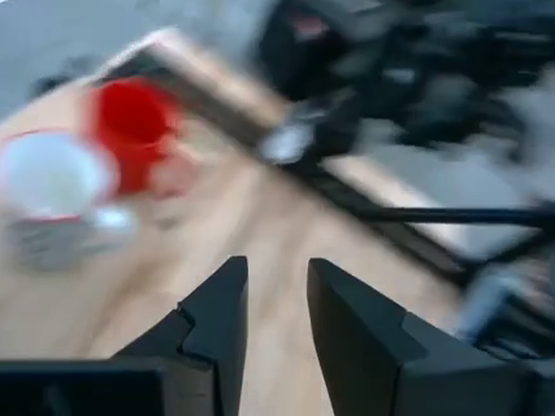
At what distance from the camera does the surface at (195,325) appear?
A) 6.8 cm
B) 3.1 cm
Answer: A)
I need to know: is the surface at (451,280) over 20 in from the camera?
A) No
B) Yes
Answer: B)
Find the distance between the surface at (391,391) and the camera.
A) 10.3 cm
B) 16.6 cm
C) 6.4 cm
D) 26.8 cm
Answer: C)
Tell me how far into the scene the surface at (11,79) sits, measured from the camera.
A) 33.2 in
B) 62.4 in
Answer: B)
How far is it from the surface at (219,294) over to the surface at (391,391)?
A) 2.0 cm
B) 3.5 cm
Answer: B)
